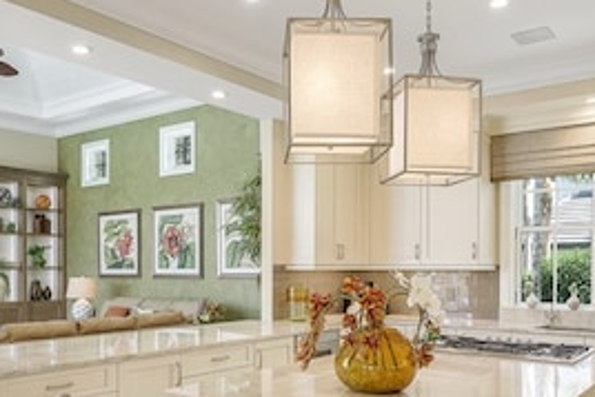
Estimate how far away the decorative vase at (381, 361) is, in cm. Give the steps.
Edge pixels: (333, 361), (418, 361)
Physical size ≈ 31.5 cm
Size in pixels = 418 − 333 = 85 px
Focal length ≈ 630 px
Depth = focal length × physical size / size in pixels = 630 × 31.5 / 85 = 233.5 cm
